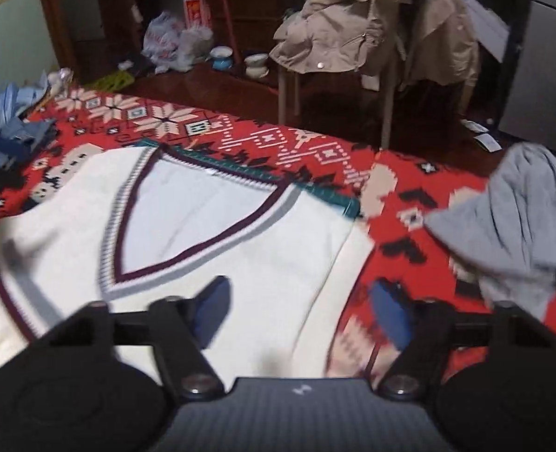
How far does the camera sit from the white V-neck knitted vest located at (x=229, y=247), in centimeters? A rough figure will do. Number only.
30

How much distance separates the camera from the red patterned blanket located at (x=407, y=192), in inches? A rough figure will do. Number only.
14

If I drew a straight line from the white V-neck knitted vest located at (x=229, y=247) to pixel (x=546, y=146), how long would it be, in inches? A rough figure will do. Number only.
58

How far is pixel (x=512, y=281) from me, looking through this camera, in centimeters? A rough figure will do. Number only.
23

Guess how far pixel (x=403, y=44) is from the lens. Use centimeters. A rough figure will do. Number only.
80

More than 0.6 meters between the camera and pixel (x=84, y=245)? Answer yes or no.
no

